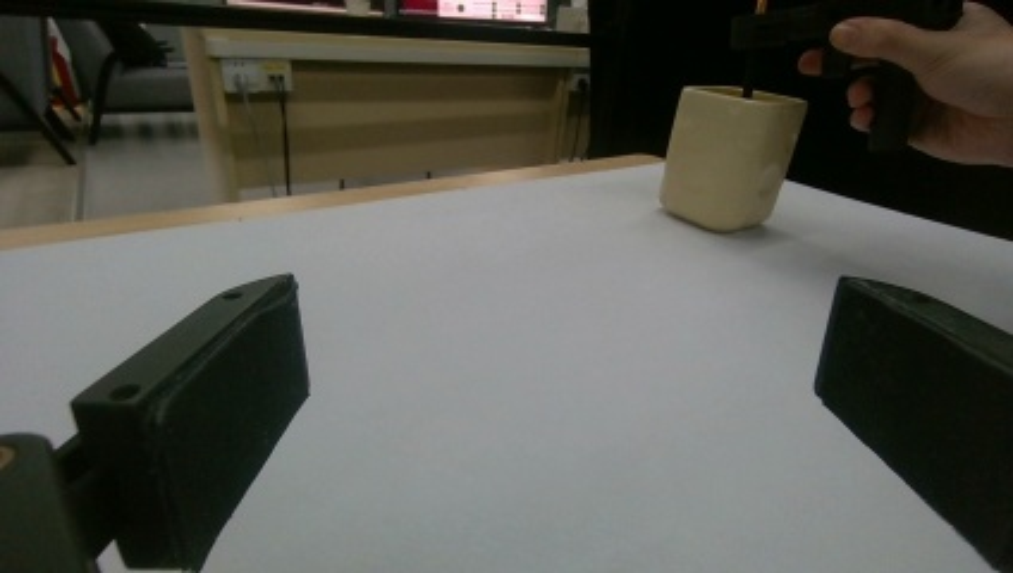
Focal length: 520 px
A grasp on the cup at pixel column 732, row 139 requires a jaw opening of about 3.8 in.
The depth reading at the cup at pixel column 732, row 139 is 16.2 in.
